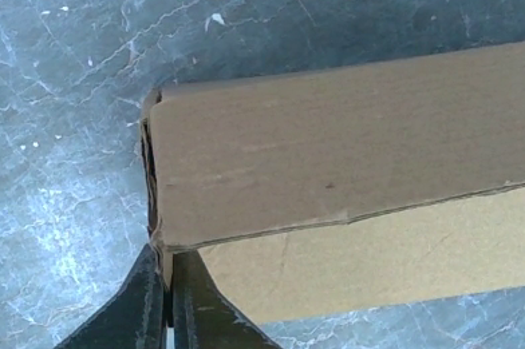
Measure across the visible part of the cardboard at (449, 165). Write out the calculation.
Real size ≈ 6.6 cm
Endpoints: (434, 57), (467, 293)
Size in the image = √((467 - 434)² + (293 - 57)²) = 238 px
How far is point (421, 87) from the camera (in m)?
0.15
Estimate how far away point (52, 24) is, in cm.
32.1
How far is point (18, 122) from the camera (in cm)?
32.8
